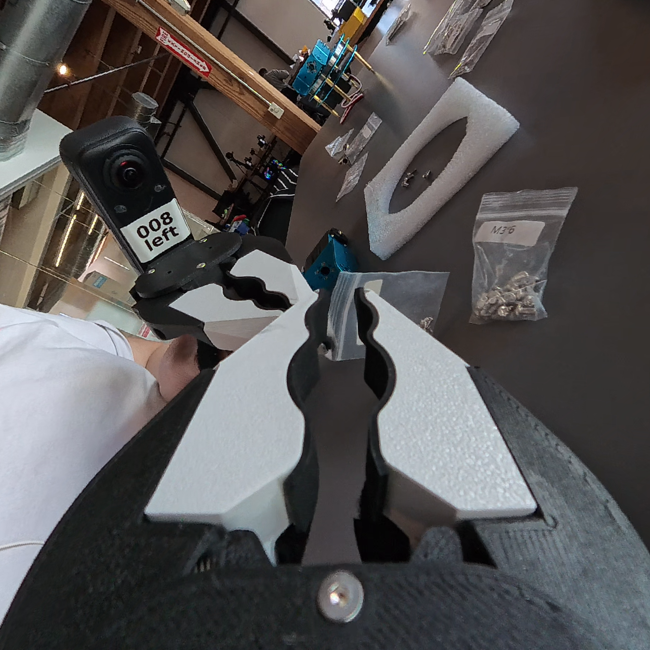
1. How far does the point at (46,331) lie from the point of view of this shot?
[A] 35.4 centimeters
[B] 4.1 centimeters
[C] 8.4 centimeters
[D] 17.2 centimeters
A
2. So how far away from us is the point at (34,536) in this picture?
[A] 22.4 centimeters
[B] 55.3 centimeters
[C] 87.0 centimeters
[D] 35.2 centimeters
A
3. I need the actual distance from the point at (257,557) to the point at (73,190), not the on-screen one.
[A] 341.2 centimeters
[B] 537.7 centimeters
B
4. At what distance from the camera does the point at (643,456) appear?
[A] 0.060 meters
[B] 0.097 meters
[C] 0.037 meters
B
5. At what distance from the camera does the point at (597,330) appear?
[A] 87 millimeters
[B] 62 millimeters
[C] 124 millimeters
C
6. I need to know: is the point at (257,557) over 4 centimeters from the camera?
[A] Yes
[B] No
A
